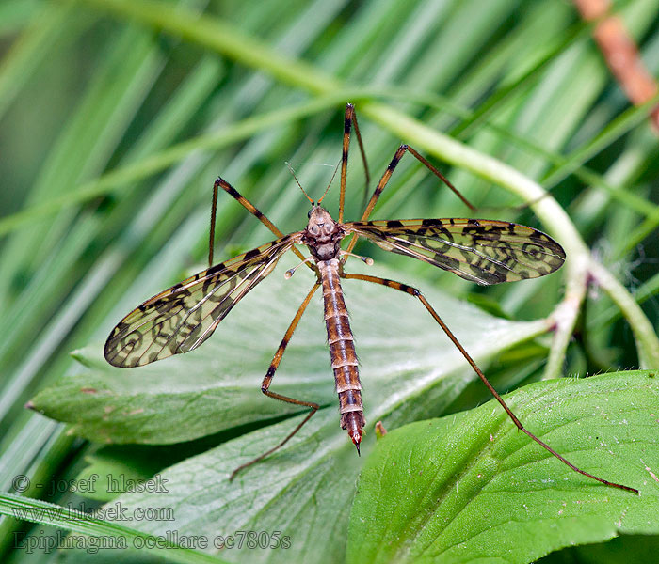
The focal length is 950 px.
Query: width check, the crane fly vs 0.044 metres: is it wider
True or false?
Result: false
Query: Depth of the crane fly from the viewer in m?
Result: 0.049 metres
